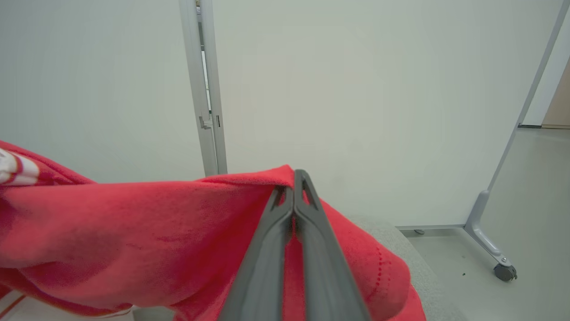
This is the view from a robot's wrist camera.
The range from the camera to the point at 124,171 is sixty-eight centimetres.
The estimated depth of the point at 386,18 from the camera is fifty-five centimetres.
The point at 157,138 lies at roughly sixty-four centimetres from the camera.
